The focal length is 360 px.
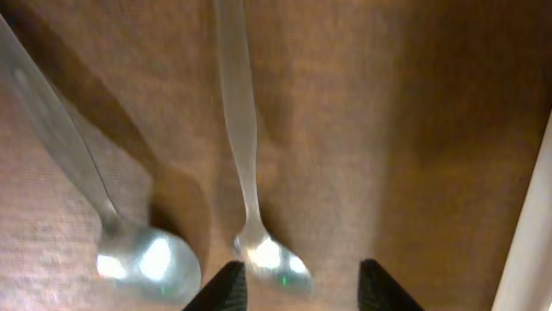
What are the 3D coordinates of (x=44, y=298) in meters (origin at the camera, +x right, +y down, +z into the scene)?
(-0.085, 0.053, 0.138)

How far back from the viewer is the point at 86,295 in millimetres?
137

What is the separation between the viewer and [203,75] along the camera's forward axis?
0.370 feet

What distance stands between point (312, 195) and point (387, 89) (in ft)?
0.147

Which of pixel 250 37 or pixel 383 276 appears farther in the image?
pixel 250 37

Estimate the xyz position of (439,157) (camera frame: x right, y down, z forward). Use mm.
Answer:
(59, 1, 122)

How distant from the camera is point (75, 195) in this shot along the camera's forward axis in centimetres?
12.5

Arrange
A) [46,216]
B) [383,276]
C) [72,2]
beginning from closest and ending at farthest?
[383,276] < [72,2] < [46,216]

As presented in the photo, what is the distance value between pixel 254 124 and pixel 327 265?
0.202ft

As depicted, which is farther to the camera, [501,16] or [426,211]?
[426,211]

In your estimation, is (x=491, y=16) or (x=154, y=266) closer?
(x=491, y=16)

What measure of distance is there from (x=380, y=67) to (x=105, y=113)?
0.089 meters

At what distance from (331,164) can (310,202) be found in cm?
1.6

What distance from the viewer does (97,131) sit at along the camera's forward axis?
0.387 ft

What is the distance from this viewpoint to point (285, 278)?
13.7 centimetres

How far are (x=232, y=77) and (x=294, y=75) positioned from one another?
0.020m

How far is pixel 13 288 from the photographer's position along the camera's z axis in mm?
136

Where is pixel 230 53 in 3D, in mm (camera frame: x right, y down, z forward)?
(-14, -32, 111)

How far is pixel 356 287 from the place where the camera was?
5.47 inches

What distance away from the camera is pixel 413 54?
0.364ft

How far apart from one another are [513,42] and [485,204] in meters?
0.059

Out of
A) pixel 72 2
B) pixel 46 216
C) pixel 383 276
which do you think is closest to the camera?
pixel 383 276

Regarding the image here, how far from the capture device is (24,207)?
0.126m
